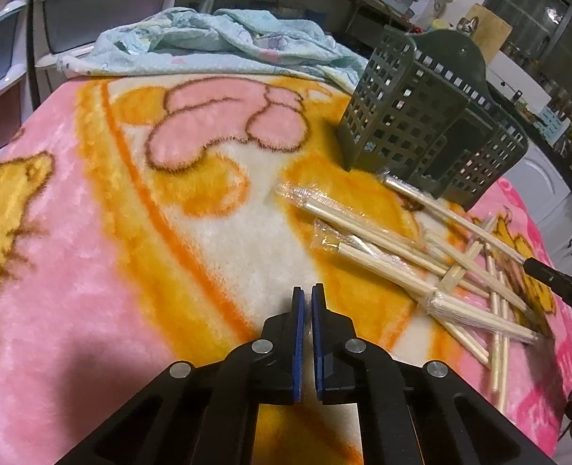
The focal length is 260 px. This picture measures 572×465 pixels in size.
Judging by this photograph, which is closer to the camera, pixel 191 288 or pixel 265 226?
pixel 191 288

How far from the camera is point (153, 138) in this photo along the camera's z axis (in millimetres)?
165

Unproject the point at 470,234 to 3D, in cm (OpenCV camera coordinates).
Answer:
(19.3, 0.2, 22.5)

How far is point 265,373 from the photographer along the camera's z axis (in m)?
0.070

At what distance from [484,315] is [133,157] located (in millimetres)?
274

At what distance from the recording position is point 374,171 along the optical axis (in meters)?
0.217

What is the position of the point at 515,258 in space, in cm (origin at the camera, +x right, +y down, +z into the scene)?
(25.6, 2.9, 20.7)

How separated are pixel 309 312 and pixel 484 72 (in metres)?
0.297

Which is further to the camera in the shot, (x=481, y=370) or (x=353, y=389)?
(x=481, y=370)

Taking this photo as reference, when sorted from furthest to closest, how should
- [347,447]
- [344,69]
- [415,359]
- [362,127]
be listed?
1. [344,69]
2. [362,127]
3. [415,359]
4. [347,447]

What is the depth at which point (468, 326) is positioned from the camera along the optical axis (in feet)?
0.489

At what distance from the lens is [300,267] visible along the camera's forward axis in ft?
0.464

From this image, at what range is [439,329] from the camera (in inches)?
5.68

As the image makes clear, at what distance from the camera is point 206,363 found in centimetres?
9.9

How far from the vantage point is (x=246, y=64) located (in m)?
0.273

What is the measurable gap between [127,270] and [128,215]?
3.4 centimetres

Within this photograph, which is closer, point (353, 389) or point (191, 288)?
point (353, 389)

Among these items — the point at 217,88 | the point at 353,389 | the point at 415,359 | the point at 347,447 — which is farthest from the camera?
the point at 217,88

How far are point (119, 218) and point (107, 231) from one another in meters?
0.011

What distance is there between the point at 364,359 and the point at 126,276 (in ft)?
0.358

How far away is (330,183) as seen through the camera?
0.630 feet

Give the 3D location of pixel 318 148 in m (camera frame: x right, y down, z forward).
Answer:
(0.027, -0.072, 0.214)

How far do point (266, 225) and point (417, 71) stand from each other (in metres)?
0.148
